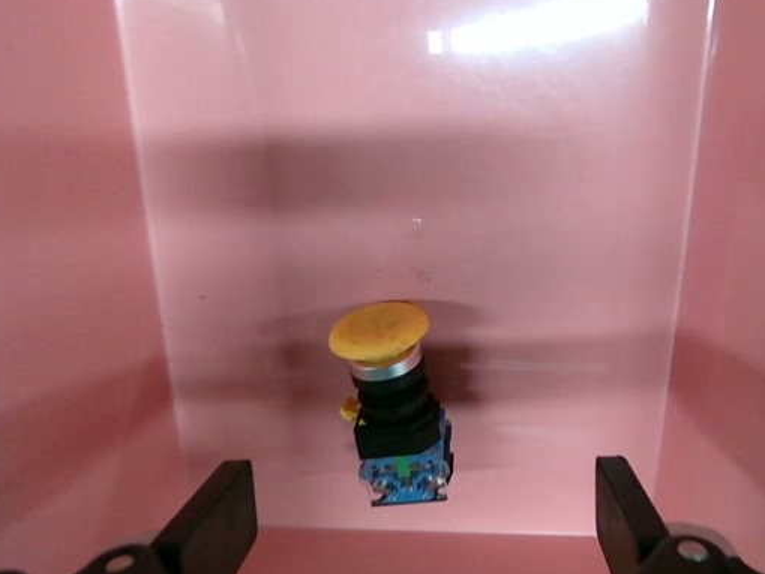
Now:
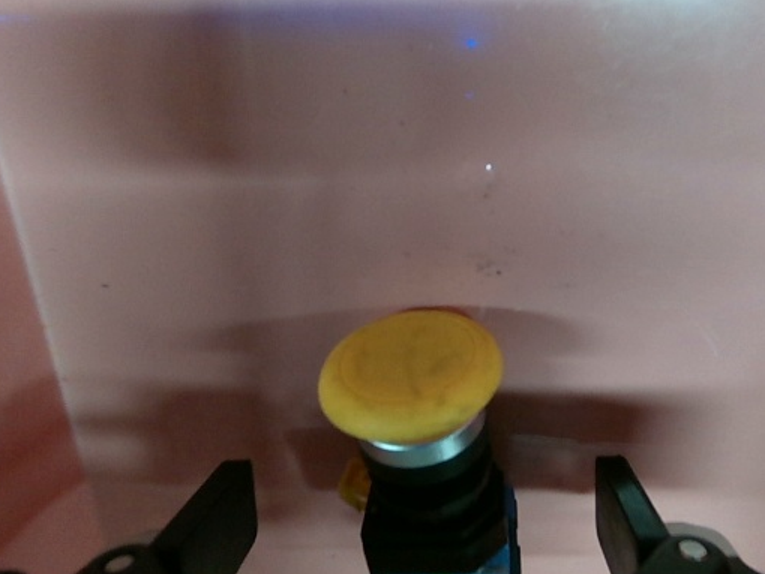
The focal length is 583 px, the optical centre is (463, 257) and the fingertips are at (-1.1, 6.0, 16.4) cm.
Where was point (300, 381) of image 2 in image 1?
[317, 349]
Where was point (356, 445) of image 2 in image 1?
[349, 377]
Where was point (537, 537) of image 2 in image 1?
[467, 453]
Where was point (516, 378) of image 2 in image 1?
[441, 339]
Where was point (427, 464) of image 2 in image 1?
[388, 378]
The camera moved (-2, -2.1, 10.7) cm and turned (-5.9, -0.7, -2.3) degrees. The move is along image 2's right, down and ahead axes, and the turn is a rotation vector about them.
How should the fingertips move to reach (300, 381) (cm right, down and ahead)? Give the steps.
Same point in image 1: (317, 349)
Lens distortion: small
With the camera's turn undone = (317, 349) rotated by (5.9, 0.7, 2.3) degrees = (324, 282)
Disparity in y = 282 - 381 = -99 px
Pixels from centre = 282 - 257 = 25 px
Depth = (focal length * move down - pixels from centre * move ahead) / disparity = (583 * (-2.1) - 25 * 10.7) / (-99) = (-1224.3 - 267.5) / (-99) = -1491.8 / (-99) = 15.1 cm
Right of the camera = (x - centre x) * depth / focal length = (300 - 463) * 15.1 / 583 = -4.2 cm
Down from the camera = (y - centre y) * depth / focal length = (381 - 257) * 15.1 / 583 = 3.2 cm
From the fingertips = (right, down, depth) - fingertips = (-4.2, 3.2, 15.1) - (-1.1, 6.0, 16.4) = (-3.1, -2.8, -1.3) cm
Between the fingers? no
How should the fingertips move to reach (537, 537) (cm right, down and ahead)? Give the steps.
Same point in image 1: (467, 453)
Lens distortion: small
With the camera's turn undone = (467, 453) rotated by (5.9, 0.7, 2.3) degrees = (467, 388)
Disparity in y = 388 - 537 = -149 px
Pixels from centre = 388 - 257 = 131 px
Depth = (focal length * move down - pixels from centre * move ahead) / disparity = (583 * (-2.1) - 131 * 10.7) / (-149) = (-1224.3 - 1401.7) / (-149) = -2626 / (-149) = 17.6 cm
Right of the camera = (x - centre x) * depth / focal length = (537 - 463) * 17.6 / 583 = 2.2 cm
Down from the camera = (y - centre y) * depth / focal length = (537 - 257) * 17.6 / 583 = 8.5 cm
From the fingertips = (right, down, depth) - fingertips = (2.2, 8.5, 17.6) - (-1.1, 6.0, 16.4) = (3.3, 2.5, 1.2) cm
Between the fingers? no
